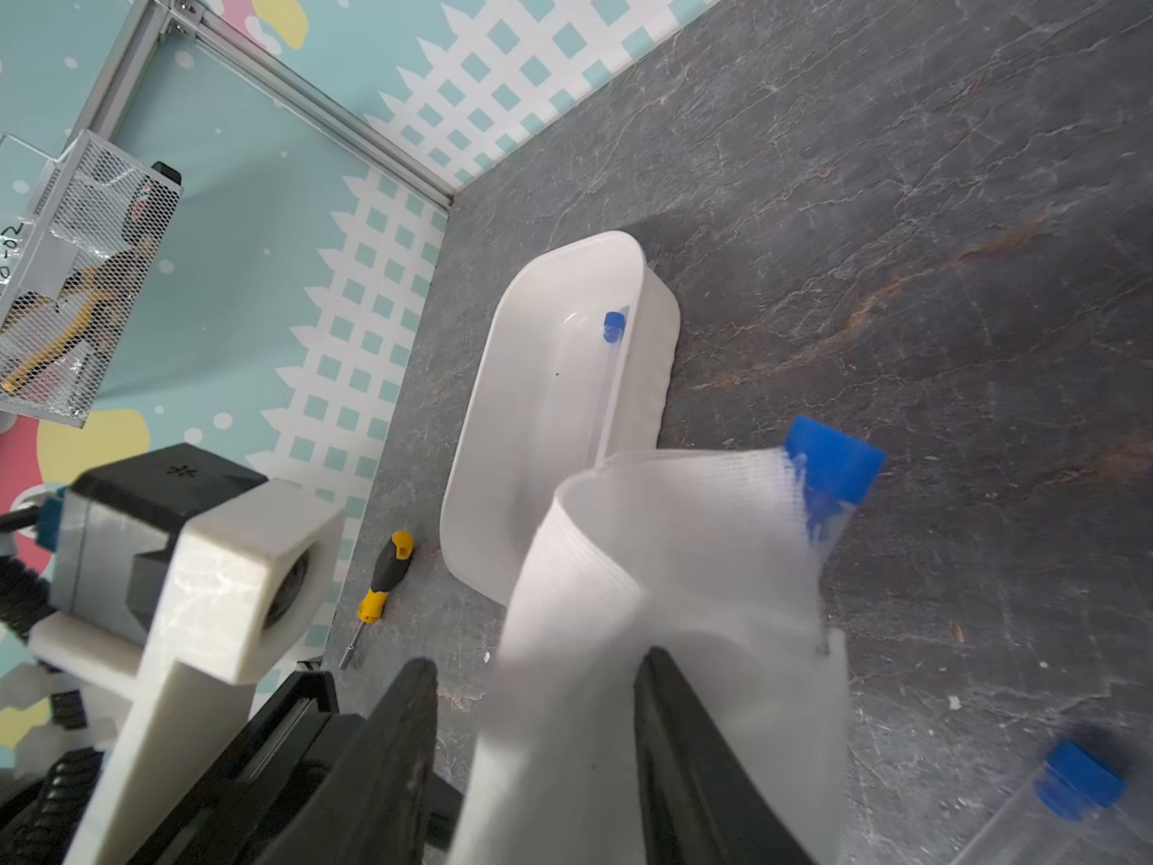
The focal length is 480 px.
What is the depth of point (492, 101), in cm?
64.9
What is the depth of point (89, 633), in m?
0.103
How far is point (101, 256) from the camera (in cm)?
46.7
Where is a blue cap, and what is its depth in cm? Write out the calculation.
Position in the image: (1082, 785)
Edges: (1055, 814), (1097, 760)
Size in pixels = √((1097 − 1055)² + (814 − 760)²) = 68 px
Physical size ≈ 2.2 cm
Depth = focal length × physical size ÷ size in pixels = 480 × 2.2 ÷ 68 = 15.5 cm
